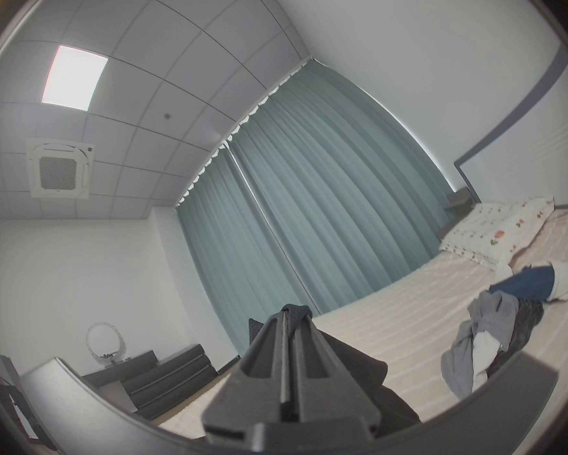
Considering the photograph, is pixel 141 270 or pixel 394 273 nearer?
pixel 394 273

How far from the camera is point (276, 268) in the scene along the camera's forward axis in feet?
6.173

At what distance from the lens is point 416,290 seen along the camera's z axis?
73.9 cm

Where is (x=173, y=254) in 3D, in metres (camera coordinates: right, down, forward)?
(-1.786, 0.436, 2.409)

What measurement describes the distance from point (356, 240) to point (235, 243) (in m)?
1.488

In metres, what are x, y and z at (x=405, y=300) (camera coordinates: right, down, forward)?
(0.650, 0.391, 0.735)

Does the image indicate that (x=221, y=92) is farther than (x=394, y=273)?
Yes

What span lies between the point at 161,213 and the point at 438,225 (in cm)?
382.4

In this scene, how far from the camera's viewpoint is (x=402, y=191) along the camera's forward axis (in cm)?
128.0

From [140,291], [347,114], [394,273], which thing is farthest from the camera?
[140,291]

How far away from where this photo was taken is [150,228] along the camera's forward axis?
2.512m

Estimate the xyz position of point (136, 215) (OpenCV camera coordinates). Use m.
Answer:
(-2.654, -0.219, 2.415)

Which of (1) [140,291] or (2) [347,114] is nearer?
(2) [347,114]

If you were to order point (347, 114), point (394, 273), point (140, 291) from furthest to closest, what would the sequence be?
point (140, 291)
point (347, 114)
point (394, 273)

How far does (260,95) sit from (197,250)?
2502 mm

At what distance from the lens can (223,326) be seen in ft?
7.704

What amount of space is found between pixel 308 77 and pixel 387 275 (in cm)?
239.1

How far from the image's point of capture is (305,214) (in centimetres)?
171.1

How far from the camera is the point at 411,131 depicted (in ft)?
3.734

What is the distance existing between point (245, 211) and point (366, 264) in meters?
1.499

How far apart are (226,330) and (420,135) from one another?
3.410 m

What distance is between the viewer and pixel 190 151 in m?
2.099

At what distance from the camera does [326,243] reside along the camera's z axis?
1.614 metres
